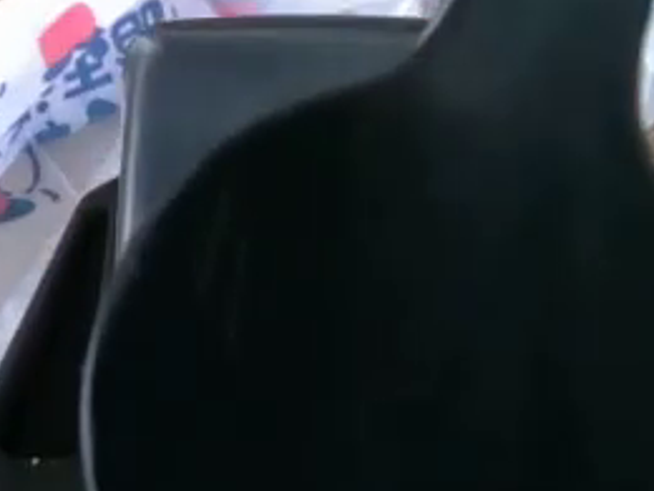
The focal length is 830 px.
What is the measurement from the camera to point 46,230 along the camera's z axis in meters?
0.314

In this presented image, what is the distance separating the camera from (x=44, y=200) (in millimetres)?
314

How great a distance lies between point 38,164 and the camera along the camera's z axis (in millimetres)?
316

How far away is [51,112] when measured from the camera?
1.010ft
